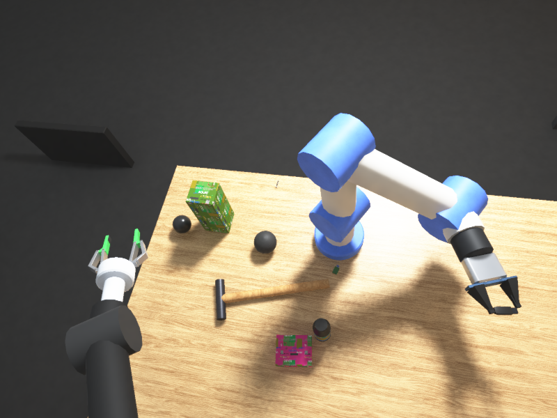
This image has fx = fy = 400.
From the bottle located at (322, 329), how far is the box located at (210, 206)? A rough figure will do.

Approx. 0.43 metres.

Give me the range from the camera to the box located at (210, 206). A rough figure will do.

Approx. 1.06 metres.

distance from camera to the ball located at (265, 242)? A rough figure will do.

Approx. 1.11 metres.

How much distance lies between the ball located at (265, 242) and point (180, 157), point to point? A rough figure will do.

Approx. 1.62 metres.

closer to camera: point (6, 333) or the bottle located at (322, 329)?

The bottle located at (322, 329).

